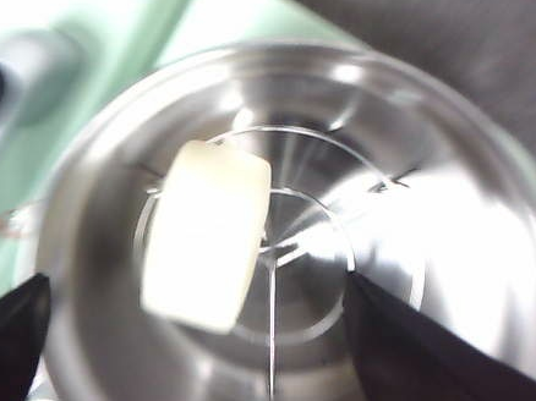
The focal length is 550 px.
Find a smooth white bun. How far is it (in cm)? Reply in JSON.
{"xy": [204, 235], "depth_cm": 17.6}
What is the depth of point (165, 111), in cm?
16.0
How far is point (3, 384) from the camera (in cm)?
9.8
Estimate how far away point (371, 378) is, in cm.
10.6
